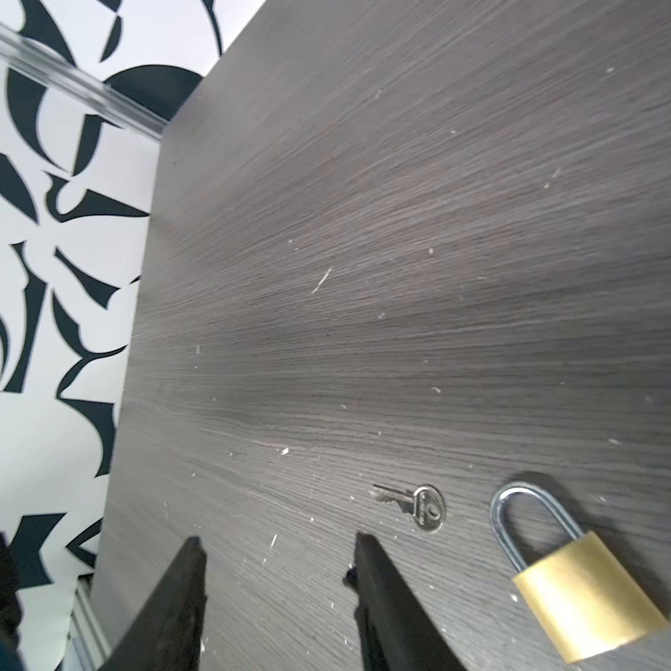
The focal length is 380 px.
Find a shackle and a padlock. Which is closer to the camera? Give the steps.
Shackle: pixel (515, 487), depth ~ 15.3 cm
Padlock: pixel (590, 604), depth ~ 12.5 cm
Depths: 12.5 < 15.3
Answer: padlock
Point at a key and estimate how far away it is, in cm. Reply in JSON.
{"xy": [422, 504], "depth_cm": 18.4}
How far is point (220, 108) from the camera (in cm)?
47.7
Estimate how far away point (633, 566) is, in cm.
12.6
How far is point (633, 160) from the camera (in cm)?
14.4
